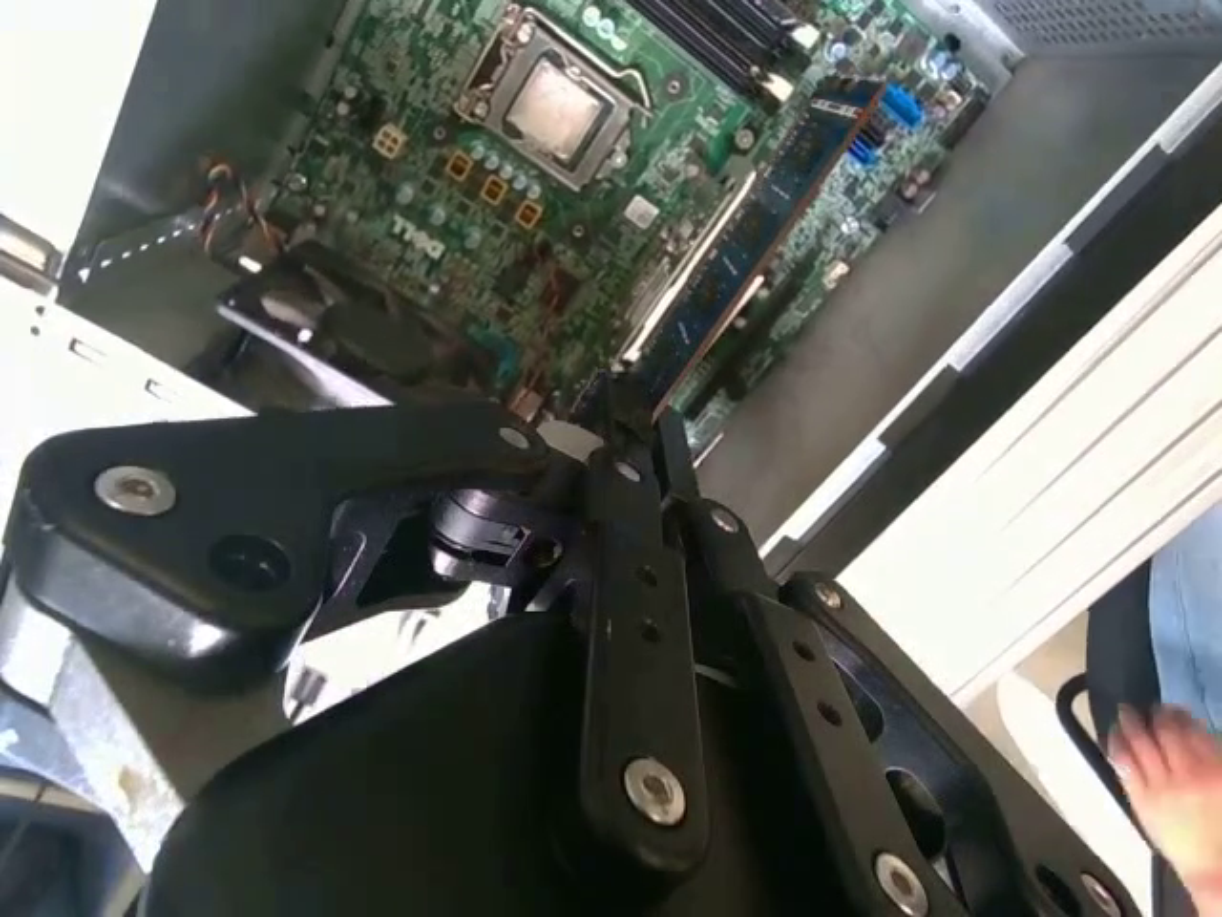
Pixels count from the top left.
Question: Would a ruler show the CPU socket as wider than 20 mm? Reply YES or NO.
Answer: YES.

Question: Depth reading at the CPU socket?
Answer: 327 mm, roughly.

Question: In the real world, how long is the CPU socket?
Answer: 73 mm or so.

